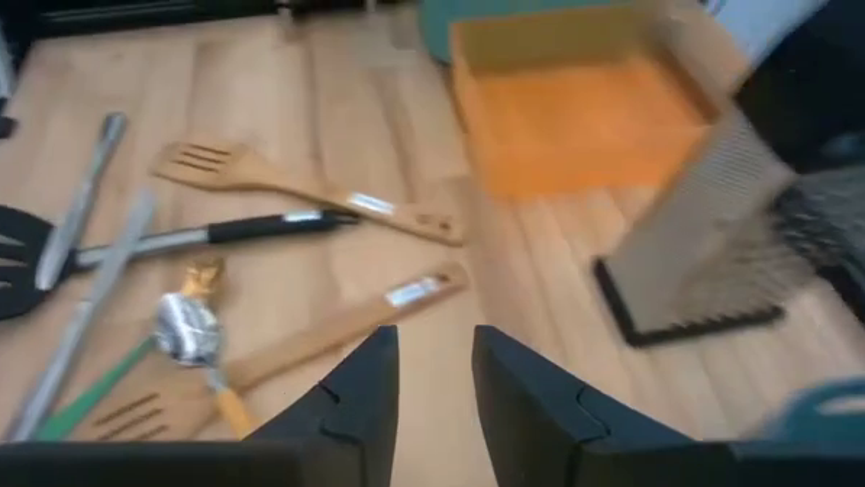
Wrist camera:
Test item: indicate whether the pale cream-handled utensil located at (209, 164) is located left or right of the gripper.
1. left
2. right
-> 1
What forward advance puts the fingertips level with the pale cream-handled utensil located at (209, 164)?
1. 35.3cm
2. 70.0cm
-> 1
